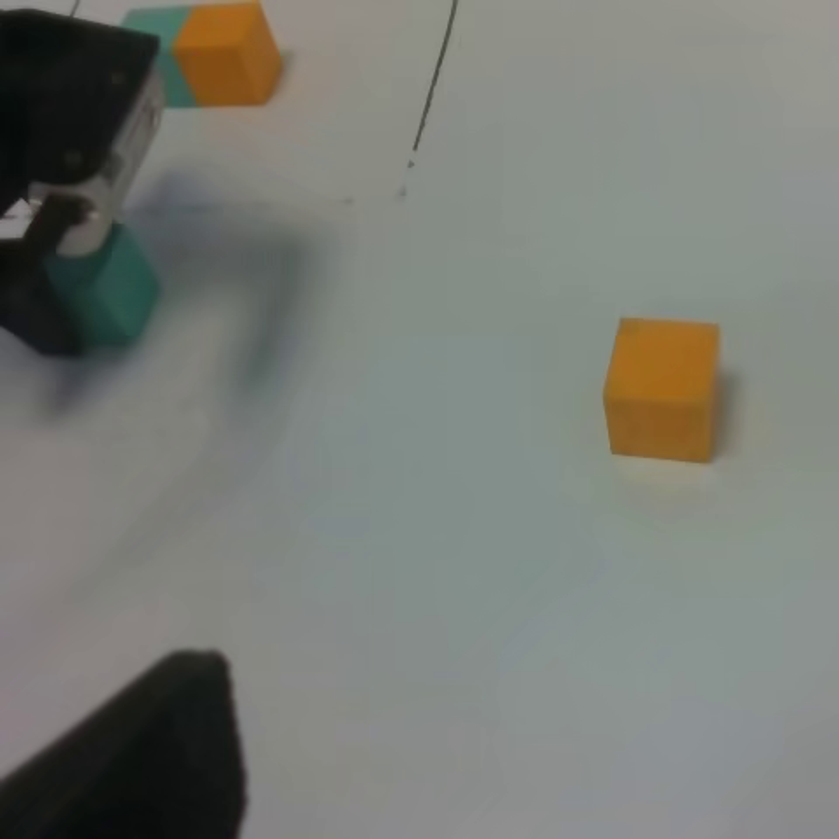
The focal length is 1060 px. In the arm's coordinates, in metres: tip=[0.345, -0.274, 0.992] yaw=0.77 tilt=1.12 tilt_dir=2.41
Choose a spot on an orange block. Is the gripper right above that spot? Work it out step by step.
Orange block: pixel (661, 380)
Spot straight below the gripper: below the picture
Gap right in the picture ≈ 0.016 m
Gap up in the picture ≈ 0.215 m
Picture right, in the arm's axes = (cos(yaw), sin(yaw)) = (cos(0.77), sin(0.77)) = (0.718, 0.696)
Picture up, in the arm's axes = (-sin(yaw), cos(yaw)) = (-0.696, 0.718)
Move = gap right × picture right + gap up × picture up = 0.016 × (0.718, 0.696) + 0.215 × (-0.696, 0.718) = (-0.138, 0.166) m
Target = tip + move = (0.345, -0.274) + (-0.138, 0.166) = (0.207, -0.108) m
Length of the move = √((-0.138)² + 0.166²) = 0.216 m
Lined up (within 0.02 m)? 0.216 ≥ 0.02, so no
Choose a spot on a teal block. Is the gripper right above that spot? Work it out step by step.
Teal block: pixel (107, 287)
Spot straight below the gripper: below the picture
Gap right in the picture ≈ -0.221 m
Gap up in the picture ≈ 0.305 m
Picture right, in the arm's axes = (cos(yaw), sin(yaw)) = (cos(0.77), sin(0.77)) = (0.718, 0.696)
Picture up, in the arm's axes = (-sin(yaw), cos(yaw)) = (-0.696, 0.718)
Move = gap right × picture right + gap up × picture up = -0.221 × (0.718, 0.696) + 0.305 × (-0.696, 0.718) = (-0.371, 0.065) m
Target = tip + move = (0.345, -0.274) + (-0.371, 0.065) = (-0.026, -0.209) m
Length of the move = √((-0.371)² + 0.065²) = 0.377 m
Lined up (within 0.02 m)? 0.377 ≥ 0.02, so no
